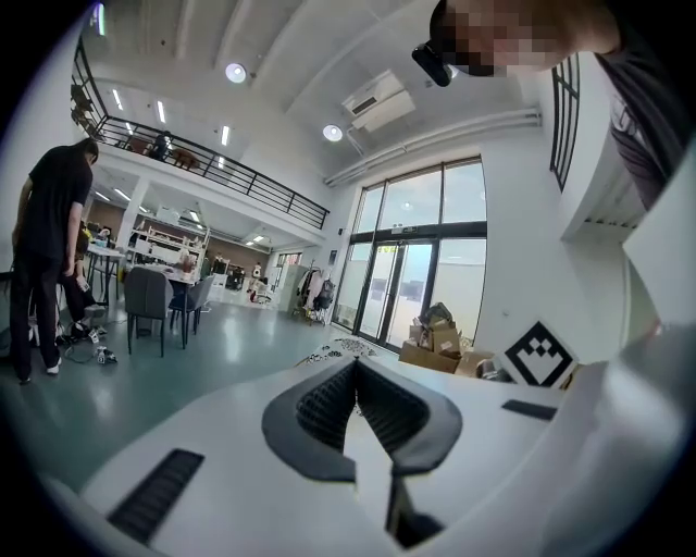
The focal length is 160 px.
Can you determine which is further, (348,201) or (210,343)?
(348,201)

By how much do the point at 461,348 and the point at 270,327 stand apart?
324.1 cm

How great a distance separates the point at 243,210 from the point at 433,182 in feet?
15.346

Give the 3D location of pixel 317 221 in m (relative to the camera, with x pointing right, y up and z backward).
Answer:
(-1.108, 1.867, -5.287)

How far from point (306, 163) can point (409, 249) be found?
433.5cm

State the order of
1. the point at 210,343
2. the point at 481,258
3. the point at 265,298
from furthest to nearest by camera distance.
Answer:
the point at 265,298, the point at 481,258, the point at 210,343

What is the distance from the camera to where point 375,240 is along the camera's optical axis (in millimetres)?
4099

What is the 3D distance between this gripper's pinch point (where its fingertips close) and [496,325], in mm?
2799

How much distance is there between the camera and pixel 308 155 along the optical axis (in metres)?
4.616

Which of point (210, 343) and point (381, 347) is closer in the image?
point (210, 343)

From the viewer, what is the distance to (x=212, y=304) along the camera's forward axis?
3121mm

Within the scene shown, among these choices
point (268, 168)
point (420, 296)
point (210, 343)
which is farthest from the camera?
point (268, 168)

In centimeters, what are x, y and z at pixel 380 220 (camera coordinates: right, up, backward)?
(79.6, 150.6, -418.5)

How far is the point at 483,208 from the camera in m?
2.450

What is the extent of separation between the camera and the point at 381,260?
3.942 m

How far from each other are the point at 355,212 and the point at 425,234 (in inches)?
93.75

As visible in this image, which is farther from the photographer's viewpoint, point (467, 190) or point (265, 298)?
point (265, 298)

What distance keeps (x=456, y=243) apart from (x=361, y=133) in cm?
407.6

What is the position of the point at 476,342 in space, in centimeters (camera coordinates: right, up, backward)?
(188.3, -97.1, -198.9)

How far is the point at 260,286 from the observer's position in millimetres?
6097

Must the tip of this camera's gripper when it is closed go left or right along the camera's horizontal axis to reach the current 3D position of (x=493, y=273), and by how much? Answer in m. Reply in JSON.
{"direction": "right", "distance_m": 2.137}

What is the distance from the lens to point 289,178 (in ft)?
14.585

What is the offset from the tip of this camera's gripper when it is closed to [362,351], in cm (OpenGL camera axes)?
(5.4, -31.4, -64.9)

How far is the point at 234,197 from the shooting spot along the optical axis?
129.34 inches

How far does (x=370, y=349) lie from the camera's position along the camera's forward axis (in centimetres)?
76.7

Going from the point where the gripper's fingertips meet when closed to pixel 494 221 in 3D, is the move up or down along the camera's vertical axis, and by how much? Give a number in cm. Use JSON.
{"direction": "up", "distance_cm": 95.4}

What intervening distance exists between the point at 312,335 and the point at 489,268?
11.079 ft
